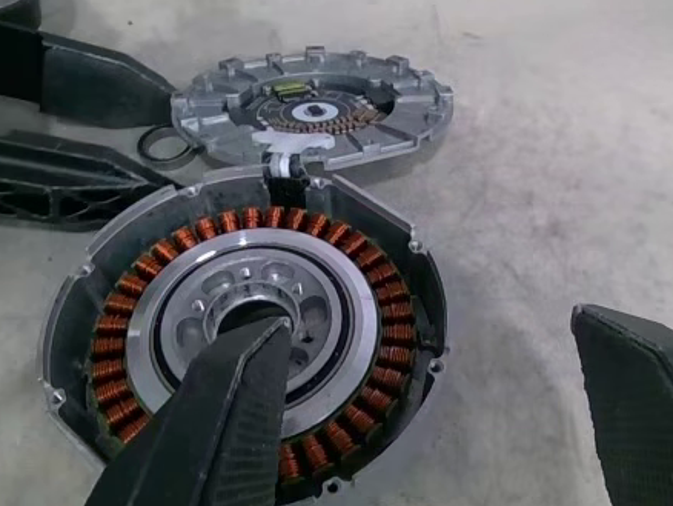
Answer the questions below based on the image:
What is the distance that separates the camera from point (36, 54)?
0.673 feet

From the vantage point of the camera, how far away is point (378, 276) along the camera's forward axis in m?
0.153

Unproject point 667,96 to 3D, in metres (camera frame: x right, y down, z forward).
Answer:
(0.125, -0.059, 0.222)

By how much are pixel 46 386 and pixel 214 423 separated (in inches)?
3.15

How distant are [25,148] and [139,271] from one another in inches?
2.12

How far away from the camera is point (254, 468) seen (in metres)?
0.078

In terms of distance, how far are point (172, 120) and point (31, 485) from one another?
0.373 feet

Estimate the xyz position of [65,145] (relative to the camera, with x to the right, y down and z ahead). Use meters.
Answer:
(-0.079, -0.032, 0.184)

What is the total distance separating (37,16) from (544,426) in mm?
252

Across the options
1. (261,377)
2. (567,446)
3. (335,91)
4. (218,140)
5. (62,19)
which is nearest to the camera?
(261,377)

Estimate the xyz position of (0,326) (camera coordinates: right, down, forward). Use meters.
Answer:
(-0.093, 0.021, 0.173)

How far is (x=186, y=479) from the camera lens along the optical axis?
6.3 cm

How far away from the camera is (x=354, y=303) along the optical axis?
147mm

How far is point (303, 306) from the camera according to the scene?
149mm

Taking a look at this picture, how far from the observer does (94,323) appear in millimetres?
151

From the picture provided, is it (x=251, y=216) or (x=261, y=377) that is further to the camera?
(x=251, y=216)

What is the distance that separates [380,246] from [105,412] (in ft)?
0.253

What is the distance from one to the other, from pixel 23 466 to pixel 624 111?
0.220 m

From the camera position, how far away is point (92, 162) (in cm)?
18.0

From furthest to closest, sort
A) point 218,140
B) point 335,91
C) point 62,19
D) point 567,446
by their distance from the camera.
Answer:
point 62,19
point 335,91
point 218,140
point 567,446

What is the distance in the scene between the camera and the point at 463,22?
25.5cm

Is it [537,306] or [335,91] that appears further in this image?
[335,91]

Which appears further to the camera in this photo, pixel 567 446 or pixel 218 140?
pixel 218 140
